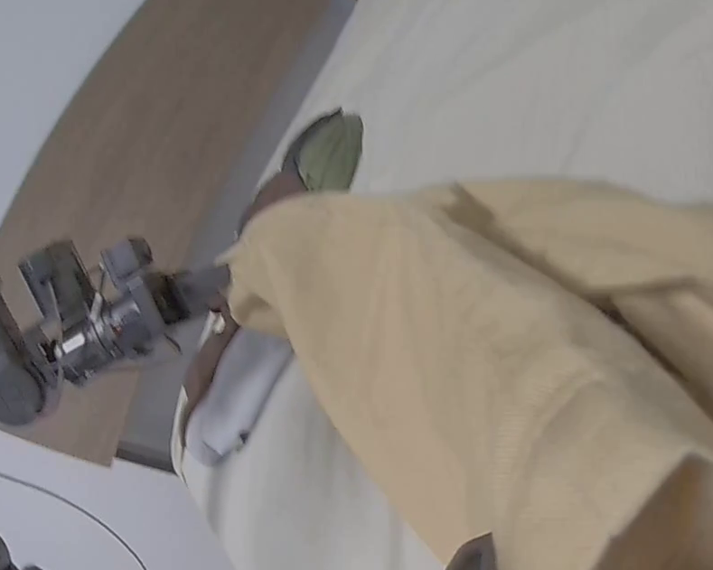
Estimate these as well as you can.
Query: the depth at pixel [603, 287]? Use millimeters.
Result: 150
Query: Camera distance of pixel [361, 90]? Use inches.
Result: 28.5
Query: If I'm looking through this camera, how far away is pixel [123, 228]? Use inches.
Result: 39.7
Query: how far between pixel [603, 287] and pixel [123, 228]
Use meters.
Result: 1.050
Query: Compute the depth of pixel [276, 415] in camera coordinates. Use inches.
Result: 18.8
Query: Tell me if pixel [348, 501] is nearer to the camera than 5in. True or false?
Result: false
